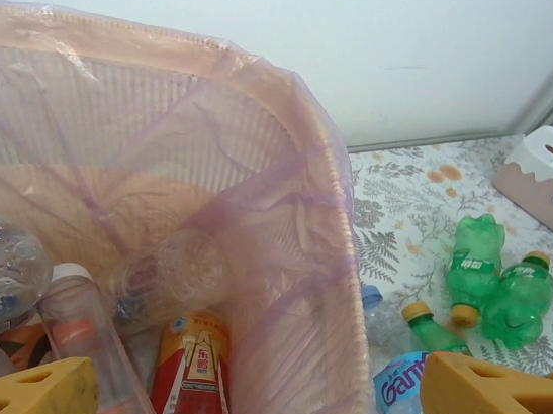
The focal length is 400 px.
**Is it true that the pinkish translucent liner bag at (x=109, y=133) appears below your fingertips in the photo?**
no

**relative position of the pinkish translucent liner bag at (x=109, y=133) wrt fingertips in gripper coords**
9.9cm left / 1.4cm up / 19.9cm forward

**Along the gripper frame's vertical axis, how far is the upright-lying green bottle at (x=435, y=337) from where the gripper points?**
21.3cm down

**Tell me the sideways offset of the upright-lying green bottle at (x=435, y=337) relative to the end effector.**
19.1cm right

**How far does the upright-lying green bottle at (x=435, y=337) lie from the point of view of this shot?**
41.8cm

